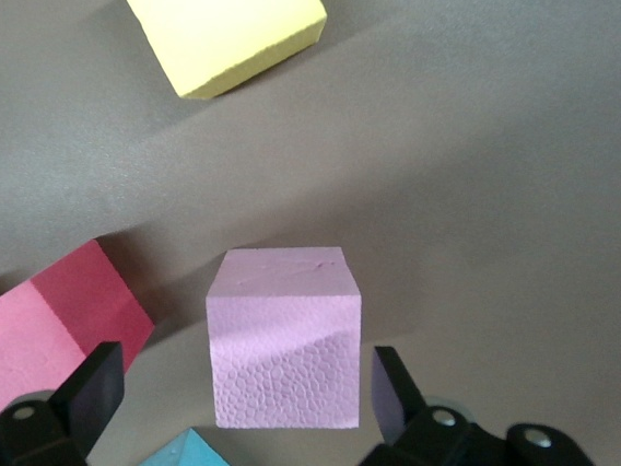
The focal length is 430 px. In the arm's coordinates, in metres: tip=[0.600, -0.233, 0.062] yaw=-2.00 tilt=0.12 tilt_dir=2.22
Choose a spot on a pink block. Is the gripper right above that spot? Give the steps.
Pink block: at (284, 306)
Where the gripper would land: (249, 359)
Error right in the picture ≈ 0.015 m
Error up in the picture ≈ 0.022 m
Picture right, in the arm's axes = (cos(yaw), sin(yaw)) = (cos(-2.00), sin(-2.00)) = (-0.416, -0.909)
Picture up, in the arm's axes = (-sin(yaw), cos(yaw)) = (0.909, -0.416)
Move = error right · picture right + error up · picture up = 0.015 · (-0.416, -0.909) + 0.022 · (0.909, -0.416) = (0.014, -0.023) m
Target = tip + move = (0.600, -0.233) + (0.014, -0.023) = (0.614, -0.256) m
Distance to move = √(0.014² + (-0.023)²) = 0.027 m
Lined up (within 0.02 m)? 0.027 ≥ 0.02, so no
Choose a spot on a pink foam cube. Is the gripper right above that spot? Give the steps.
Pink foam cube: at (20, 346)
Where the gripper would land: (249, 359)
Error right in the picture ≈ -0.099 m
Error up in the picture ≈ 0.002 m
Picture right, in the arm's axes = (cos(yaw), sin(yaw)) = (cos(-2.00), sin(-2.00)) = (-0.416, -0.909)
Picture up, in the arm's axes = (-sin(yaw), cos(yaw)) = (0.909, -0.416)
Move = error right · picture right + error up · picture up = -0.099 · (-0.416, -0.909) + 0.002 · (0.909, -0.416) = (0.043, 0.089) m
Target = tip + move = (0.600, -0.233) + (0.043, 0.089) = (0.643, -0.144) m
Distance to move = √(0.043² + 0.089²) = 0.099 m
Lined up (within 0.02 m)? 0.099 ≥ 0.02, so no
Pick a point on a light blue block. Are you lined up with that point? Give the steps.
Light blue block: at (187, 450)
Where the gripper would land: (249, 359)
Error right in the picture ≈ -0.044 m
Error up in the picture ≈ -0.088 m
Picture right, in the arm's axes = (cos(yaw), sin(yaw)) = (cos(-2.00), sin(-2.00)) = (-0.416, -0.909)
Picture up, in the arm's axes = (-sin(yaw), cos(yaw)) = (0.909, -0.416)
Move = error right · picture right + error up · picture up = -0.044 · (-0.416, -0.909) + (-0.088) · (0.909, -0.416) = (-0.062, 0.077) m
Target = tip + move = (0.600, -0.233) + (-0.062, 0.077) = (0.538, -0.156) m
Distance to move = √((-0.062)² + 0.077²) = 0.099 m
Lined up (within 0.02 m)? 0.099 ≥ 0.02, so no
